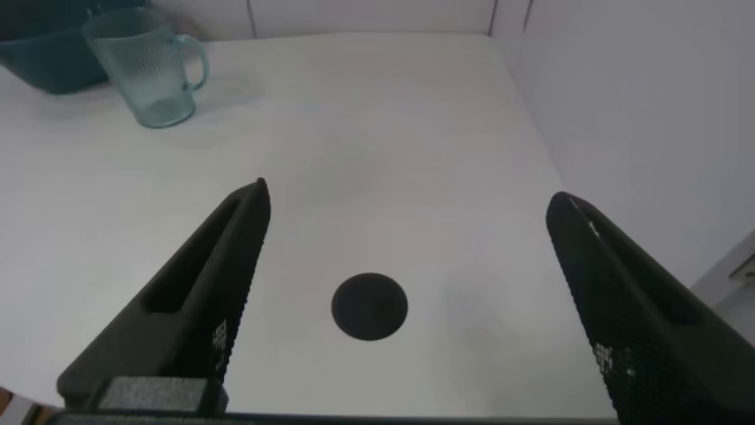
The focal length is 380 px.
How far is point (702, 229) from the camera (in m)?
0.237
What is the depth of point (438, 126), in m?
0.466
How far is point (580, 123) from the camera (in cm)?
37.6
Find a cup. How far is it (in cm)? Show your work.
Position in the image: (150, 74)
Edge pixels: (114, 84), (189, 35)
Span in pixels = √((189 - 114)² + (84 - 35)²) = 90 px
Physical span ≈ 9.8 cm
Distance from the camera = focal length × physical span / span in pixels = 380 × 9.8 / 90 = 41.4 cm
